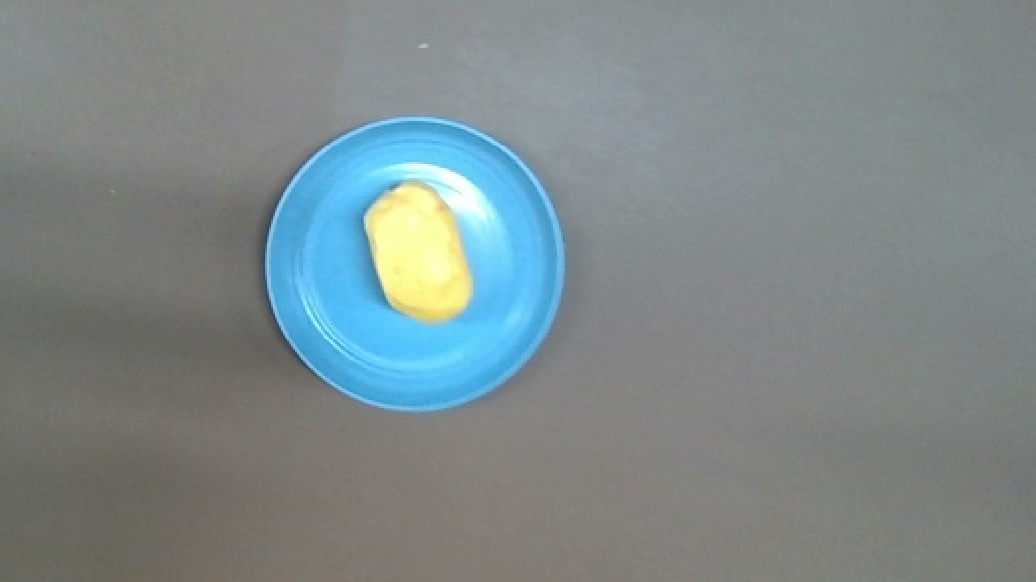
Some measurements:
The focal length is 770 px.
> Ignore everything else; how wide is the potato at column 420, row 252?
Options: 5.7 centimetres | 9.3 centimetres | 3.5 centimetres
5.7 centimetres
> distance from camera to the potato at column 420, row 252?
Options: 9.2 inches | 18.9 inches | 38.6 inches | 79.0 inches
18.9 inches
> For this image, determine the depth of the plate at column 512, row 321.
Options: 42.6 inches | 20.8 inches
20.8 inches
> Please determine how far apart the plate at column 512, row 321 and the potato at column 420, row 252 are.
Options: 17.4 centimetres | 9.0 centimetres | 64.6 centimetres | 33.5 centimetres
9.0 centimetres
